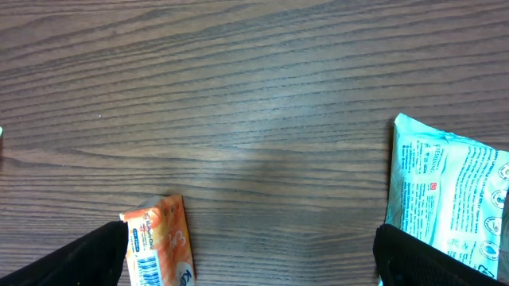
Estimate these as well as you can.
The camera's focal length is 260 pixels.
Current distance from fingertips to the orange packet @ (157, 255) in cm? Format: JSON

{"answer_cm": 9.9}

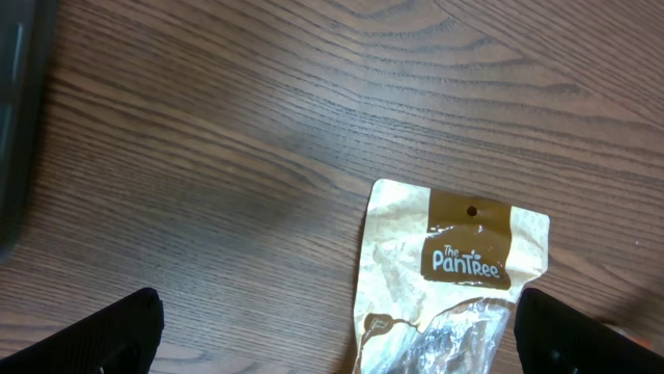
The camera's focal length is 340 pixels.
Current distance from fingertips to the snack pouch in cm? Format: JSON

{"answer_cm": 18.8}

